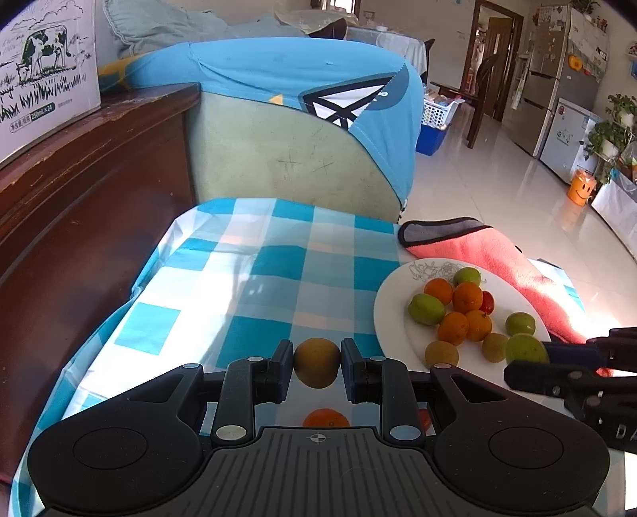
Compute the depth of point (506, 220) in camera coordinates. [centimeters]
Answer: 116.3cm
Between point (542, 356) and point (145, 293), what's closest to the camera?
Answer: point (542, 356)
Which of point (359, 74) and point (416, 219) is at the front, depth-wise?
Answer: point (359, 74)
